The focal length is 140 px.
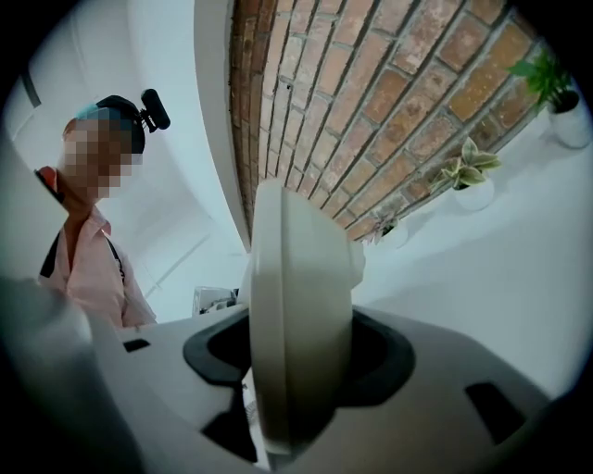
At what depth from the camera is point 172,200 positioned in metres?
2.006

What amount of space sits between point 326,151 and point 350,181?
103mm

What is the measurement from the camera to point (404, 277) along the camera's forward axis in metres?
0.185

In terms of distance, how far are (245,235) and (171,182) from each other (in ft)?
5.729

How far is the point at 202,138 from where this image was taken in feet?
1.412

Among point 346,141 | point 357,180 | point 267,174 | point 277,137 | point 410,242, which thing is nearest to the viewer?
point 410,242

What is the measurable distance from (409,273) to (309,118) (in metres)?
0.397

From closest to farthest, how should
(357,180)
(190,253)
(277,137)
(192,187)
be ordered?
(357,180)
(277,137)
(192,187)
(190,253)

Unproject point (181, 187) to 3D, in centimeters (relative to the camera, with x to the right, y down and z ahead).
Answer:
(-202.6, -83.9, 198.6)

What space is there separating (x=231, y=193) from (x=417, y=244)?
88.4 centimetres

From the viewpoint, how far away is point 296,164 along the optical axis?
433mm

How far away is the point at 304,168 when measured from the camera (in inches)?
16.67

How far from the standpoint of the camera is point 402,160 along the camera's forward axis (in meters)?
0.225

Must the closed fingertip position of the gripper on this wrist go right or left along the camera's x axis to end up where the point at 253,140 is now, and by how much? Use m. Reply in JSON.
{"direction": "left", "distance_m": 0.162}

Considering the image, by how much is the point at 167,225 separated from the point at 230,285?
1562mm

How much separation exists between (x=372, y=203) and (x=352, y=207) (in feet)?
0.217

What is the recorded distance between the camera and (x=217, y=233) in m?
2.080

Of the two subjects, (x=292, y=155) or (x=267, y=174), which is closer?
(x=292, y=155)

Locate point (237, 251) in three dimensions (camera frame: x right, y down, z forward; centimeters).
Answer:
(-90.1, 25.2, 205.1)

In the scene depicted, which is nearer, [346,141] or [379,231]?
[379,231]

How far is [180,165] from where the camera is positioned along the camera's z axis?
125.3 cm

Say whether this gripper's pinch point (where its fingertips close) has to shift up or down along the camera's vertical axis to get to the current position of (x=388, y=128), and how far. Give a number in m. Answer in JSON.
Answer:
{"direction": "up", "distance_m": 0.260}

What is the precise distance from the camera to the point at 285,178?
0.520 meters

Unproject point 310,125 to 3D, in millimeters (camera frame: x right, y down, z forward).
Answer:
(37, -282, 304)

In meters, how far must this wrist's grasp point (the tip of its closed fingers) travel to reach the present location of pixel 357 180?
0.341

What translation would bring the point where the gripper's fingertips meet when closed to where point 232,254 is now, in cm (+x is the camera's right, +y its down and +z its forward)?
(-97.4, 24.0, 191.3)

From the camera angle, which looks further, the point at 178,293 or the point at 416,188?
the point at 178,293
